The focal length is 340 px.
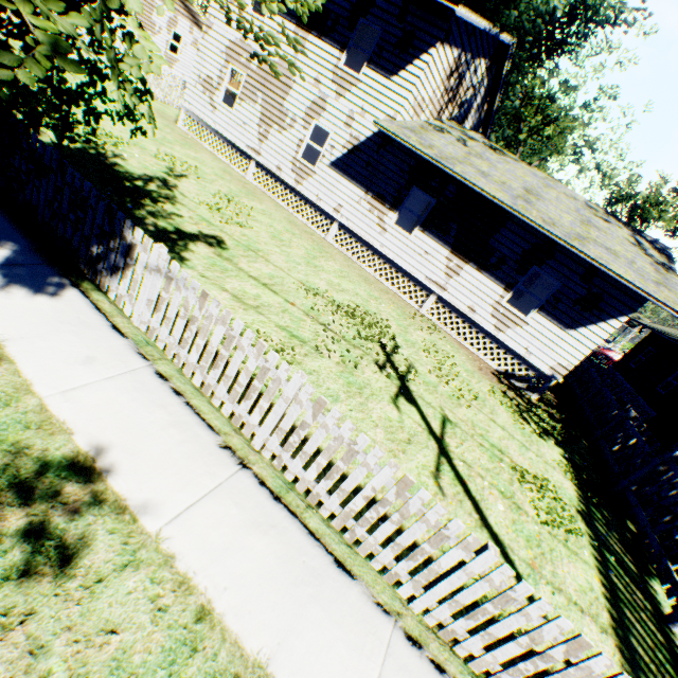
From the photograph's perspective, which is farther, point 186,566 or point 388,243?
point 388,243

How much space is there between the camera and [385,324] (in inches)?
402

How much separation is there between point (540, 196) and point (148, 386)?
44.5 ft

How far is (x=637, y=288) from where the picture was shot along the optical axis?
9.18 metres

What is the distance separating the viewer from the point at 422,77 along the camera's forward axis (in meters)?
11.7

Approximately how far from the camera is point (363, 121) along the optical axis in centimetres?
1268

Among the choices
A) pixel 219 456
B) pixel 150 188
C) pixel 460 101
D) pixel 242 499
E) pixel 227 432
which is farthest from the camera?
pixel 460 101

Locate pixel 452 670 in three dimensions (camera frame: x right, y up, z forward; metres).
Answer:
(1.12, -3.25, 3.33)

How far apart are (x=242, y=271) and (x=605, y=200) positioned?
55.9 metres

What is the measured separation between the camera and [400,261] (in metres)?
13.1

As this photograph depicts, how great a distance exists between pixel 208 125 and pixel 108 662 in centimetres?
1895

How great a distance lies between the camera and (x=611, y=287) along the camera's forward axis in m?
10.4

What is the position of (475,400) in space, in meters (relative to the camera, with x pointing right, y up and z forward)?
(3.71, -1.69, 9.23)

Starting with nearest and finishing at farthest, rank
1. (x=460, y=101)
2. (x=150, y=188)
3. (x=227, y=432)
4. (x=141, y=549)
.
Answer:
(x=141, y=549) → (x=227, y=432) → (x=150, y=188) → (x=460, y=101)

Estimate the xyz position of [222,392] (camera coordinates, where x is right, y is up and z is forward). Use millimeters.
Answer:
(-1469, -677, 4293)

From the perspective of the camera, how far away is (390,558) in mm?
3658

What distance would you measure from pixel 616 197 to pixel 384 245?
50.6 meters

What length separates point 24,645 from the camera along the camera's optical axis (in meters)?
2.11

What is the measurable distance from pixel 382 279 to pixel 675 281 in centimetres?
949

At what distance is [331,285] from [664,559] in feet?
32.2

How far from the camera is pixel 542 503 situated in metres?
6.88

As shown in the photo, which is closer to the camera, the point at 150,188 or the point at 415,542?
the point at 415,542

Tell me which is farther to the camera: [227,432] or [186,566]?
[227,432]
